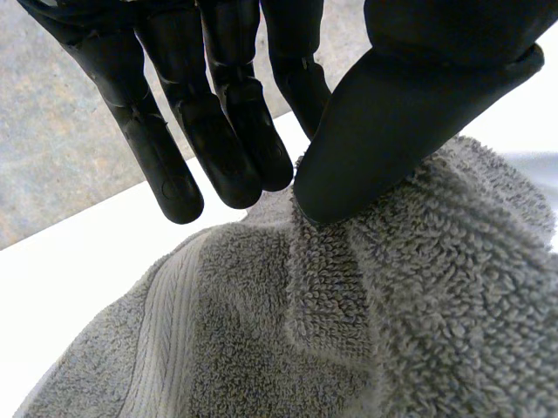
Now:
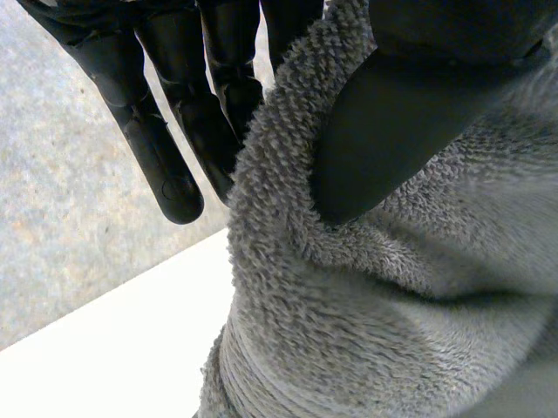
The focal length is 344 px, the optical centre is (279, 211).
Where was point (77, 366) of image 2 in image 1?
[115, 234]
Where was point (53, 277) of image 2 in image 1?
[85, 168]
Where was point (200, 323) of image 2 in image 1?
[220, 202]
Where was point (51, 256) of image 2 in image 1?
[82, 148]
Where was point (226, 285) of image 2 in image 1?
hidden
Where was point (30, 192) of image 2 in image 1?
[61, 85]
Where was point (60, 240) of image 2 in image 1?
[90, 134]
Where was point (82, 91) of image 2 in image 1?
out of view
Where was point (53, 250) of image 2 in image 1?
[84, 143]
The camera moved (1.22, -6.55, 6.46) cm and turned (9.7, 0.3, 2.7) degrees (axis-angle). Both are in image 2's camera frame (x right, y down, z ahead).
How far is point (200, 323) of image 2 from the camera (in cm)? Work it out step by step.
In image 1: (220, 202)
Lens distortion: small
Without the rotation = (220, 202) rotated by (-9.7, -0.3, -2.7) degrees = (219, 263)
Shift in y = 263 − 323 = -60 px
Pixels from centre = 263 − 211 = 52 px
Depth = (focal length × move down − pixels from centre × move ahead) / shift = (344 × (-6.55) − 52 × 6.46) / (-60) = (-2253.2 − 335.92) / (-60) = -2589.12 / (-60) = 43.2 cm
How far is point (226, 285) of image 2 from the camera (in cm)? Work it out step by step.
In image 1: hidden, so can't triangulate
Estimated depth ≈ 49.2 cm
